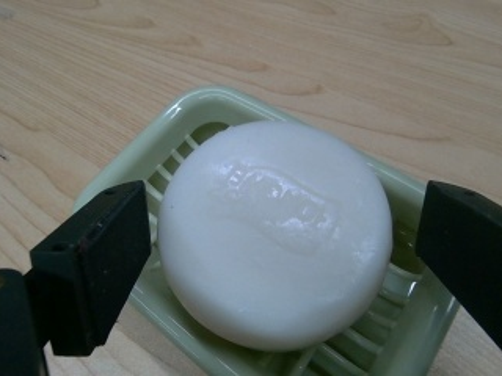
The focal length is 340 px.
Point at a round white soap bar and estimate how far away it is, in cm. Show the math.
Pixel: (275, 223)
Endpoints: (159, 236), (391, 236)
Size in pixels = 391 - 159 = 232 px
Real size ~ 6.1 cm
Distance from the camera = focal length * real size / size in pixels = 340 * 6.1 / 232 = 8.9 cm
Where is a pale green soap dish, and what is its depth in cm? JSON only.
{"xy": [388, 345], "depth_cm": 9.6}
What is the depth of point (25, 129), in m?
0.183
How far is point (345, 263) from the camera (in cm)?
8.3
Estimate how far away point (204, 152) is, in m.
0.100
